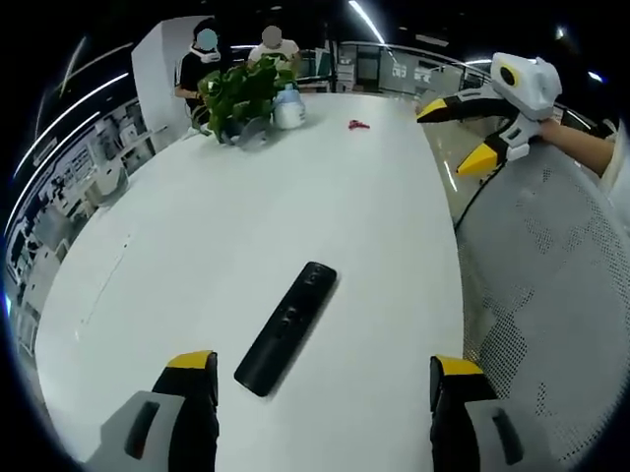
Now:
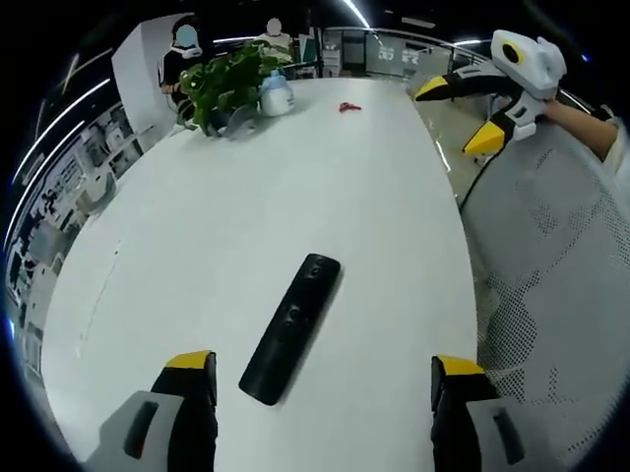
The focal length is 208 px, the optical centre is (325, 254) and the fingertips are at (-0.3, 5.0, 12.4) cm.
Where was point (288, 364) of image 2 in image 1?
[282, 359]
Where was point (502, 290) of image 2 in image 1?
[496, 310]
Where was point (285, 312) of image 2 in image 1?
[283, 312]
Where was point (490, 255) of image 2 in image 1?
[486, 274]
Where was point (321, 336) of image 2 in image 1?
[314, 337]
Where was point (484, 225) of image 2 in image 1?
[481, 245]
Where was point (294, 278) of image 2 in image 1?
[293, 283]
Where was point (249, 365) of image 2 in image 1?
[245, 358]
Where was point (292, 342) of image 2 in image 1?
[287, 339]
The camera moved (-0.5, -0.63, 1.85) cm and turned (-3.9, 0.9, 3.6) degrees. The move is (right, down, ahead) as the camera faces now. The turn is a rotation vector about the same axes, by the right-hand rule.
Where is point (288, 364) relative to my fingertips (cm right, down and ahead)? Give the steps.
Match in image 1: (282, 359)
Lens distortion: noticeable, but triangulation still works here
Without the rotation = (282, 359) rotated by (3.9, -0.9, -3.6) degrees = (286, 345)
Disparity in y = 345 - 364 = -19 px
Pixels from centre = 345 - 254 = 91 px
Depth = (focal length · move down - pixels from centre · move ahead) / disparity = (208 · (-0.63) - 91 · 1.85) / (-19) = (-131.04 - 168.35) / (-19) = -299.39 / (-19) = 15.8 cm
Right of the camera ≈ -3.1 cm
Down from the camera ≈ 9.4 cm
Offset = (right, down, depth) - fingertips = (-3.1, 9.4, 15.8) - (-0.3, 5.0, 12.4) = (-2.8, 4.4, 3.4) cm
Would the fingertips close on that exact spot? no
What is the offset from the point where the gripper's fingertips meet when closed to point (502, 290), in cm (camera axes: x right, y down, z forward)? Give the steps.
Match in image 1: (496, 310)
Lens distortion: too large to triangulate
Depth by eye ≈ 17.1 cm
Right of the camera ≈ 20.1 cm
Down from the camera ≈ 4.2 cm
Offset = (right, down, depth) - fingertips = (20.1, 4.2, 17.1) - (-0.3, 5.0, 12.4) = (20.4, -0.8, 4.7) cm
Would the fingertips close on that exact spot? no
